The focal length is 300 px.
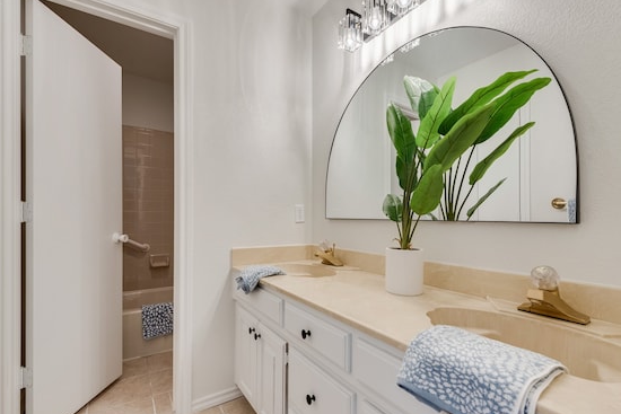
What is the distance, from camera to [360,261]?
1597 mm

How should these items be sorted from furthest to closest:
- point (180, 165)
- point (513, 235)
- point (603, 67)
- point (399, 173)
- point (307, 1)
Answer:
point (307, 1) > point (180, 165) > point (399, 173) > point (513, 235) > point (603, 67)

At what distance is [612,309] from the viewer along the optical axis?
76 centimetres

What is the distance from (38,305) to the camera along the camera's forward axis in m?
1.46

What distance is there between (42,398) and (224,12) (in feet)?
7.23

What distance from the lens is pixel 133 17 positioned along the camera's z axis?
5.14ft

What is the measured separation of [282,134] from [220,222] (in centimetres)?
69

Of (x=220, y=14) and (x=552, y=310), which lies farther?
(x=220, y=14)

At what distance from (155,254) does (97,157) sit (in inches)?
56.4

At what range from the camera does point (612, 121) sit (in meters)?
0.78

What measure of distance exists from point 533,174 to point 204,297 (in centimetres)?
164

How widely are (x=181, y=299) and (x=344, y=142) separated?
1.26 metres

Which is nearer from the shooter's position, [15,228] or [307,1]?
[15,228]

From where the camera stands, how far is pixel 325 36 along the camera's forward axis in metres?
1.92

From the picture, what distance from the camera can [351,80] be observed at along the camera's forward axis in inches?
67.7

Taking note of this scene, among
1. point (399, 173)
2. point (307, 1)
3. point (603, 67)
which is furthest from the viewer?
point (307, 1)

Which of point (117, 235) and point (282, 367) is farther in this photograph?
point (117, 235)

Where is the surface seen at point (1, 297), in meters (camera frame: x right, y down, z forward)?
(-1.30, 0.38, 1.31)

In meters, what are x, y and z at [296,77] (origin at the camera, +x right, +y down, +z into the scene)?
(-0.09, -0.87, 2.01)

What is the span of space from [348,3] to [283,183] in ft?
3.68

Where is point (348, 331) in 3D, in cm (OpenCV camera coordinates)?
(11, 37, 87)

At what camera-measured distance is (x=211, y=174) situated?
1.72 metres

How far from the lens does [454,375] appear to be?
531mm
